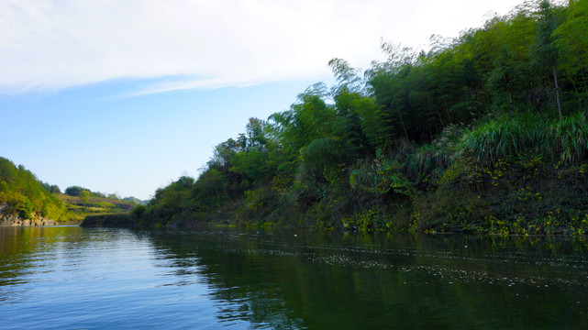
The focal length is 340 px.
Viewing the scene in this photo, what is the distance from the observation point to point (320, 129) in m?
19.7

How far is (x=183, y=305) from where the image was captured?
15.8 ft

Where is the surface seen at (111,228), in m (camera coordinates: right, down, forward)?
(-23.33, 8.15, 43.41)

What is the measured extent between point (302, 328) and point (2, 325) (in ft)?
12.0

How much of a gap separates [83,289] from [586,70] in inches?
682

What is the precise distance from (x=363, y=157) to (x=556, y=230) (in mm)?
10025

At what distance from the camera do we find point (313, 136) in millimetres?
20453

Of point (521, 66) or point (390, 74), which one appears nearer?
point (521, 66)

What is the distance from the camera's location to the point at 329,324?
145 inches

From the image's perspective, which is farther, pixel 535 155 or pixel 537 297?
pixel 535 155

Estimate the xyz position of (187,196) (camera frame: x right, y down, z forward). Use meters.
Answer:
(-14.60, 4.34, 46.59)

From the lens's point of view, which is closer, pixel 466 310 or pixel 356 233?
pixel 466 310

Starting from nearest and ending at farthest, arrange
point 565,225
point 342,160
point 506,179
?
point 565,225
point 506,179
point 342,160

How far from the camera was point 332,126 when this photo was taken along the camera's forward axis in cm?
1838

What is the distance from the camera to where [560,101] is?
14.2m

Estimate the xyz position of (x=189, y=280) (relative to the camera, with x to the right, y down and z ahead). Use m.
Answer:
(-2.01, 2.24, 6.54)

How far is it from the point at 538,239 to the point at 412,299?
8.27 m

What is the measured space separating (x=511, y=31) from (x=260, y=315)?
16.6 m

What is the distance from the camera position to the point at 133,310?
469cm

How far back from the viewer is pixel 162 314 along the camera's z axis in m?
4.41

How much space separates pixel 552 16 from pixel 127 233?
31.1 metres

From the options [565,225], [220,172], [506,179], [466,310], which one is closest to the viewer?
[466,310]

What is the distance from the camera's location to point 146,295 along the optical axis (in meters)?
5.55
